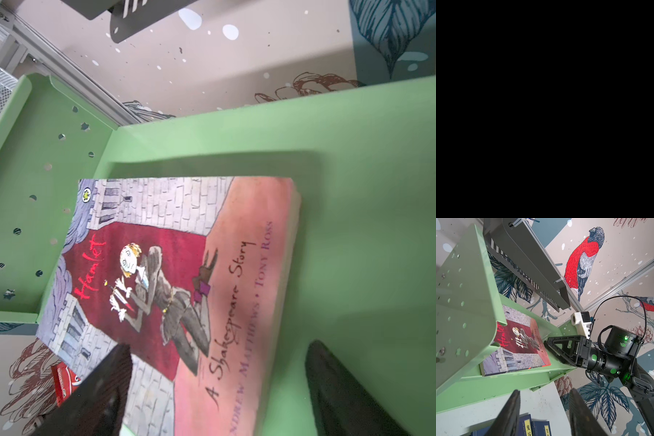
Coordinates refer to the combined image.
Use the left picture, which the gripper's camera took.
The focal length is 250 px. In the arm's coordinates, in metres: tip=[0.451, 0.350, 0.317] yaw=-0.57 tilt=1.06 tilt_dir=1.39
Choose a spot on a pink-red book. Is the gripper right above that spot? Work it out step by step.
Pink-red book: pixel (174, 283)
Spot straight below the gripper: (239, 353)
Error right in the image ≈ -0.036 m
Error up in the image ≈ 0.033 m
Image right, in the arm's axes = (cos(yaw), sin(yaw)) = (cos(-0.57), sin(-0.57)) = (0.842, -0.540)
Image up, in the arm's axes = (-sin(yaw), cos(yaw)) = (0.540, 0.842)
Move = error right × image right + error up × image up = -0.036 × (0.842, -0.540) + 0.033 × (0.540, 0.842) = (-0.012, 0.047) m
Goal = tip + move = (0.451, 0.350) + (-0.012, 0.047) = (0.439, 0.397) m
Distance to move = √((-0.012)² + 0.047²) = 0.049 m
Lined up (within 0.02 m)? 0.049 ≥ 0.02, so no
